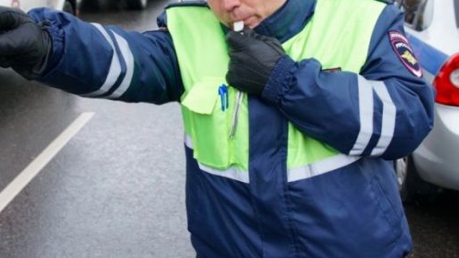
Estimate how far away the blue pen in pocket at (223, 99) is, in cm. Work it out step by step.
Endpoints: (221, 84), (224, 111)
Real span ≈ 6.7 cm
Apparent span = √((224 − 221)² + (111 − 84)²) = 27 px
Focal length ≈ 730 px
Depth = focal length × real span ÷ apparent span = 730 × 6.7 ÷ 27 = 181.1 cm
